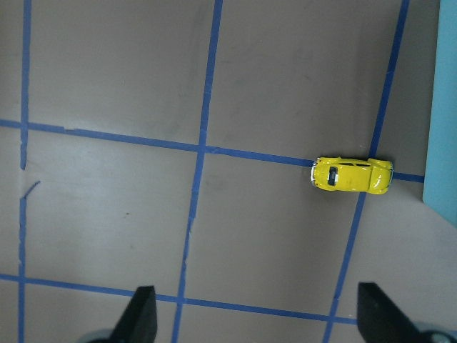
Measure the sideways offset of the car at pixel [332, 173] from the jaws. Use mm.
Relative to the jaws, the side-to-side position of the car at pixel [332, 173] is 123 mm to the right.
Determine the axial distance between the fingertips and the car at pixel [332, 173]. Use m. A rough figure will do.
Measured along the approach axis, the fingertips are short of the car at pixel [332, 173] by 0.29 m.
